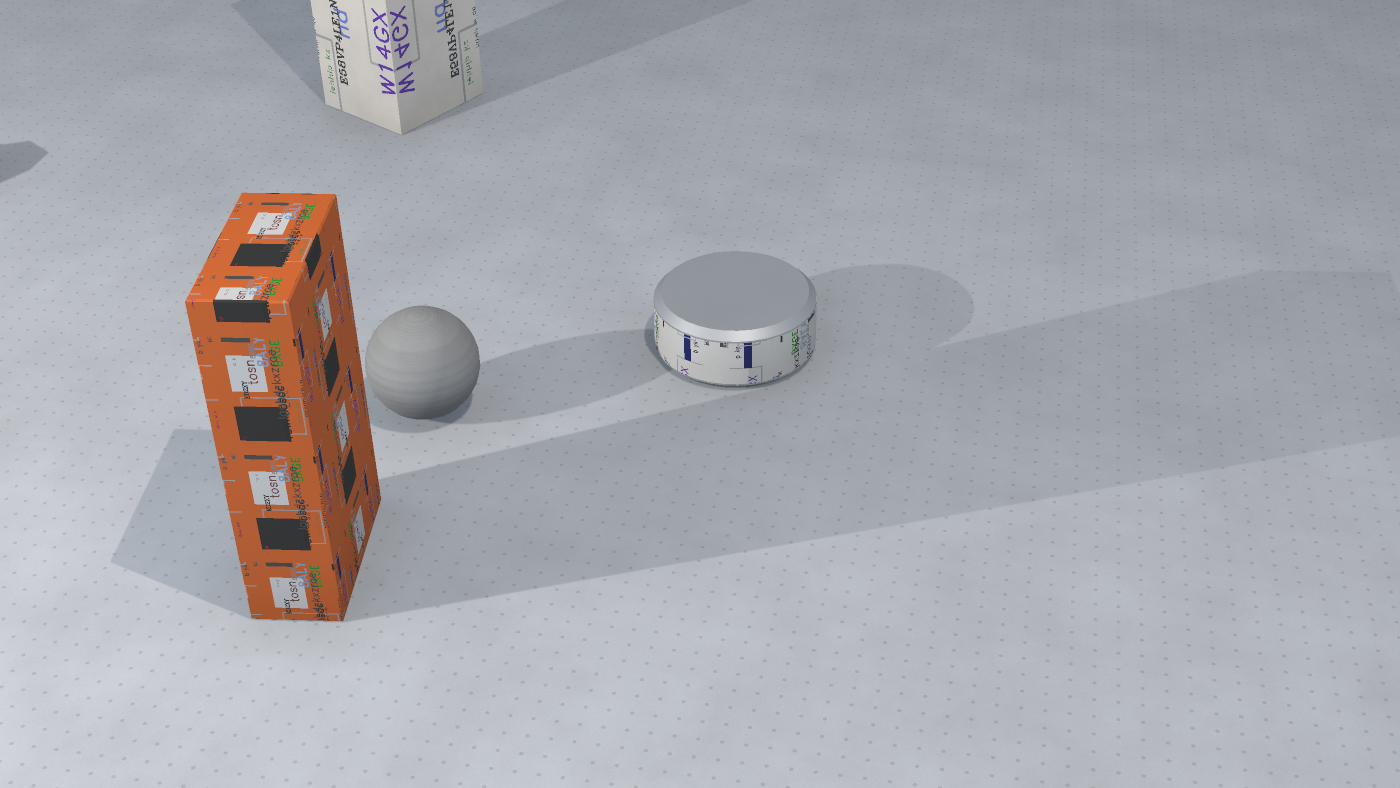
closest to lens, point x=90, y=23 or the ball at x=422, y=362	ball at x=422, y=362
farther of the can at x=735, y=319 and the box at x=287, y=402	can
point x=1063, y=670 depth estimate (inches)	31
deeper of point x=386, y=80 and point x=155, y=687	point x=386, y=80
